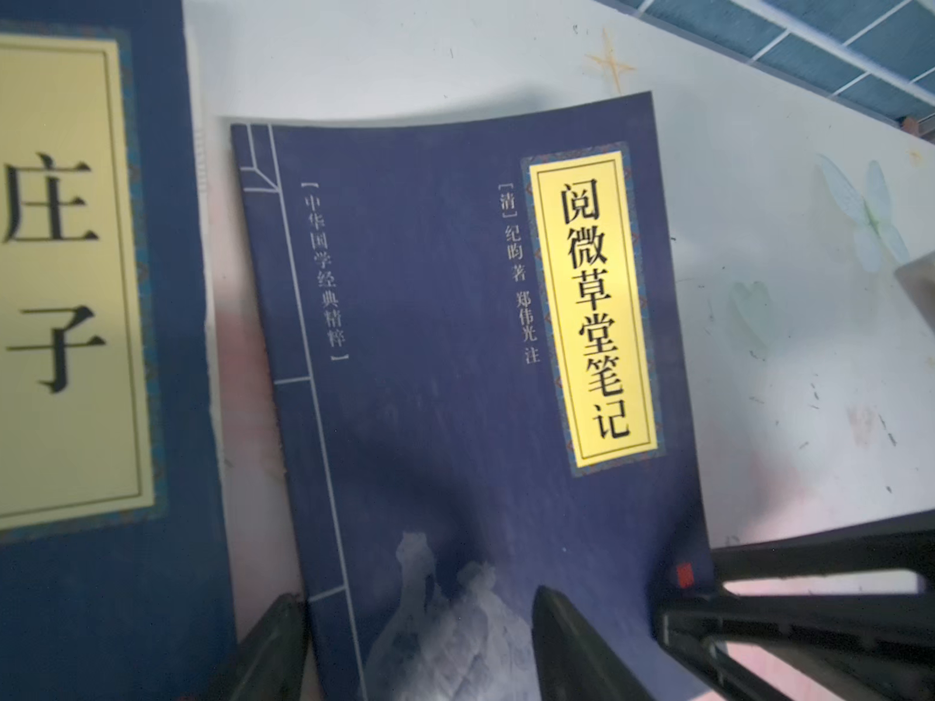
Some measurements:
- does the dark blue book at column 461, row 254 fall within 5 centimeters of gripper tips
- no
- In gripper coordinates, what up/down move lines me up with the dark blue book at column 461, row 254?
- up by 6.4 centimeters
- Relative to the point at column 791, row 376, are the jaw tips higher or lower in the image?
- lower
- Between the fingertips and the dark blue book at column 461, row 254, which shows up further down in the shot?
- the fingertips
